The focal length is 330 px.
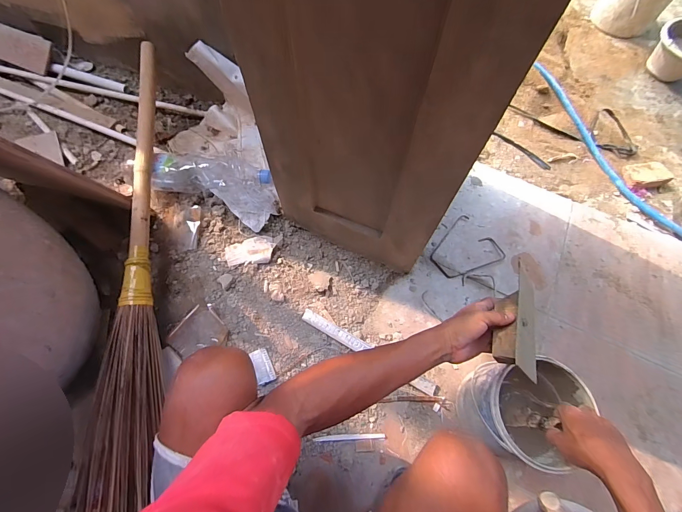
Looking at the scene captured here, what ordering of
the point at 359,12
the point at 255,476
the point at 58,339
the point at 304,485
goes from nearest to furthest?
the point at 255,476 → the point at 359,12 → the point at 58,339 → the point at 304,485

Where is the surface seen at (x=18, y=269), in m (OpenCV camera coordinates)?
(-0.444, 0.018, 0.447)

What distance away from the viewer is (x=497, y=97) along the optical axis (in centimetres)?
34.9

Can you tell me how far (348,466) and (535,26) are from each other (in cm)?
74.1

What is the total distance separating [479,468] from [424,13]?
18.53 inches

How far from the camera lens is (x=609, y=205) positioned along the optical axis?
995 millimetres

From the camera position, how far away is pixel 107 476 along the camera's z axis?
507 millimetres

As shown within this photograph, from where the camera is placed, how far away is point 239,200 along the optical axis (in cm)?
80.9

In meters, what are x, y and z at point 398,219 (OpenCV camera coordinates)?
(0.114, -0.072, 0.646)

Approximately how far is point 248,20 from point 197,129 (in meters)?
0.554

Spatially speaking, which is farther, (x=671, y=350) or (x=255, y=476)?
(x=671, y=350)

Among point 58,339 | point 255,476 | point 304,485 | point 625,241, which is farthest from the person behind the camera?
point 625,241

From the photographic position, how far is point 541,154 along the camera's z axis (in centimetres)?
105.2

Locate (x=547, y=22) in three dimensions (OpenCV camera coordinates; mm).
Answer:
(177, -199, 278)

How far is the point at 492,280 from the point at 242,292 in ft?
2.011

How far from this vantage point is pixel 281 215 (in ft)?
2.792

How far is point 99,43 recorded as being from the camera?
898 mm

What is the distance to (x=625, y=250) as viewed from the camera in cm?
89.2

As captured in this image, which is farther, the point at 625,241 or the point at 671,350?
the point at 625,241

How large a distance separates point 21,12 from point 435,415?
1.522m

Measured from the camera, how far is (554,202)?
95.4cm

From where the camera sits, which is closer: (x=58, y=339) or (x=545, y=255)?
(x=58, y=339)

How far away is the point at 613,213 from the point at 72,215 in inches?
56.26
